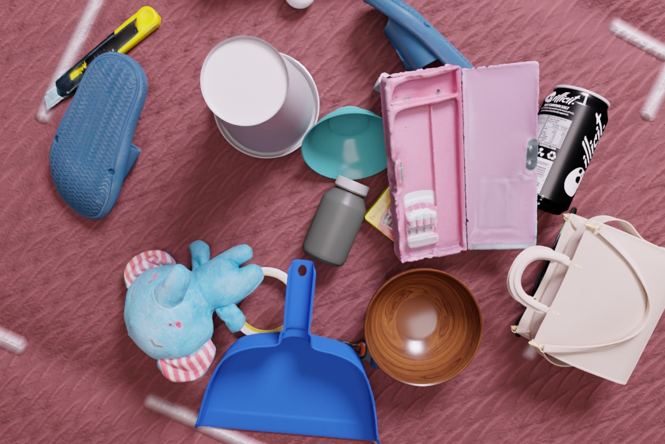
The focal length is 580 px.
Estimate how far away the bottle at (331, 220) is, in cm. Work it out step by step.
Opposite edges: (355, 180), (319, 261)
Real span across the view ≈ 11.2 cm
Apparent span = √((355 − 319)² + (261 − 180)²) = 89 px
Depth = focal length × real span / apparent span = 580 × 11.2 / 89 = 73.0 cm
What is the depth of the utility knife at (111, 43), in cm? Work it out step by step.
Opposite edges: (45, 106), (157, 12)
Real span across the view ≈ 18.4 cm
Apparent span = √((157 − 45)² + (106 − 12)²) = 146 px
Depth = focal length × real span / apparent span = 580 × 18.4 / 146 = 73.1 cm
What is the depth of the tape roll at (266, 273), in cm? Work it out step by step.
Opposite edges: (273, 267), (251, 335)
Real span across the view ≈ 9.4 cm
Apparent span = √((273 − 251)² + (335 − 267)²) = 71 px
Depth = focal length × real span / apparent span = 580 × 9.4 / 71 = 76.8 cm
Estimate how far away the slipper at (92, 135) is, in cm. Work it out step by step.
Opposite edges: (136, 62), (67, 204)
Real span across the view ≈ 19.7 cm
Apparent span = √((136 − 67)² + (204 − 62)²) = 158 px
Depth = focal length × real span / apparent span = 580 × 19.7 / 158 = 72.3 cm
